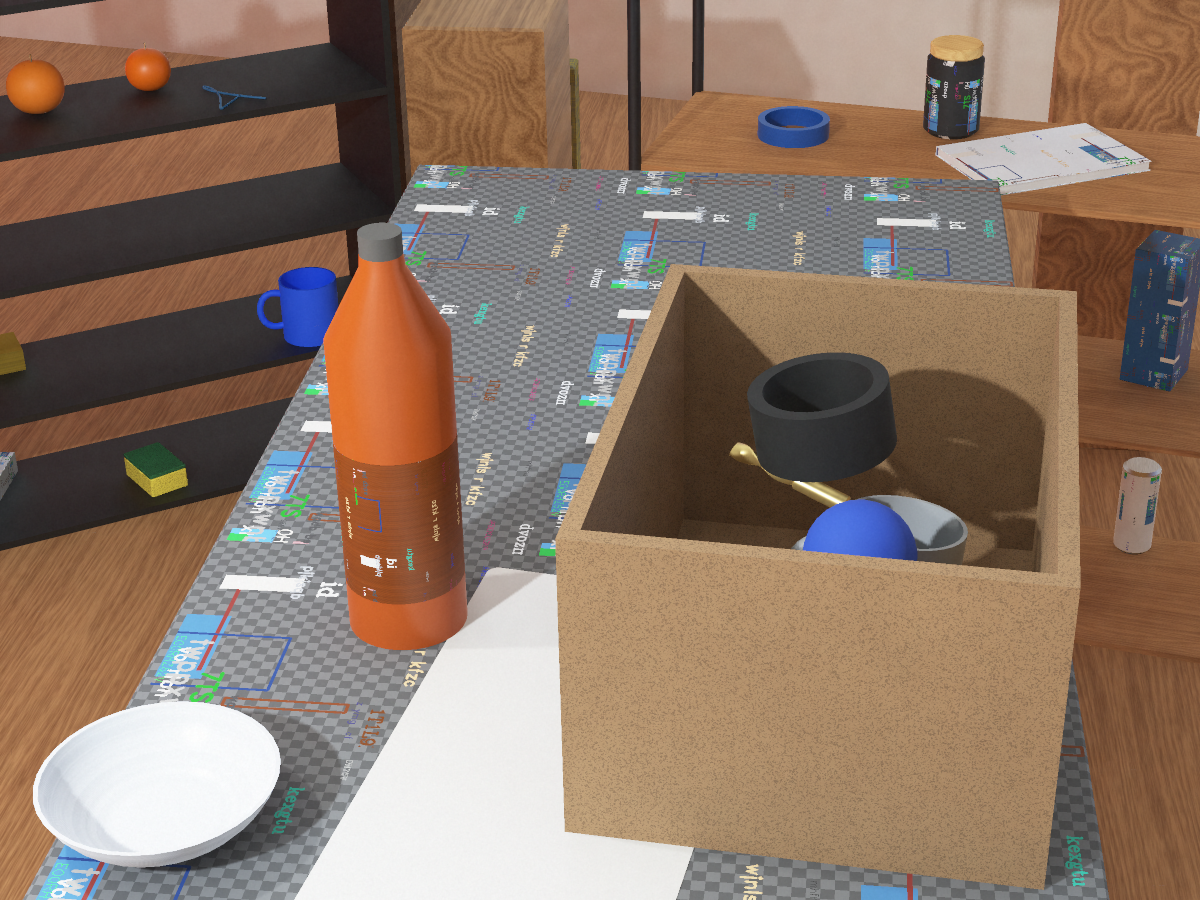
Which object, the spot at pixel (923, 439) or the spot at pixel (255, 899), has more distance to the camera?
spot at pixel (923, 439)
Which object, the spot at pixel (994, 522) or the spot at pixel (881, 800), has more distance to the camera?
spot at pixel (994, 522)
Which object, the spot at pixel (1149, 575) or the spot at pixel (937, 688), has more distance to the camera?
spot at pixel (1149, 575)
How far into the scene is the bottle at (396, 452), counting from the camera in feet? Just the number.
4.5
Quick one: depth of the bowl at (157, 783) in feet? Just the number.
4.3
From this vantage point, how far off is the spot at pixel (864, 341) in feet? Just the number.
4.9
